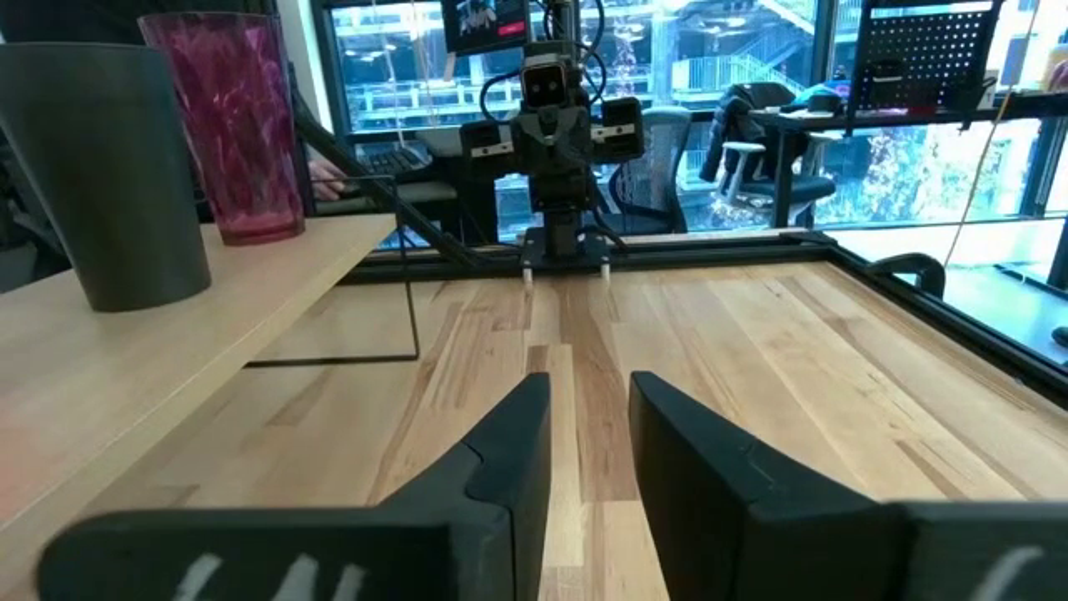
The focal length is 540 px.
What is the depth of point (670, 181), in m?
2.940
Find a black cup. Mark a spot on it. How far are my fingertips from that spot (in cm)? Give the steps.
Where the fingertips would meet: pixel (596, 395), depth ≈ 10.9 cm
Black cup: pixel (90, 126), depth ≈ 24.9 cm
Ahead = object depth - fingertip depth = 24.9 - 10.9 = 14.0 cm
Right of the fingertips ≈ -22.1 cm
Down from the fingertips ≈ -10.1 cm
Total distance = √(ahead² + right² + down²) = √(14.0² + (-22.1)² + (-10.1)²) = 28.0 cm
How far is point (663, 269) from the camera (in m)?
0.762
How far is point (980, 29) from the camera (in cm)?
201.4
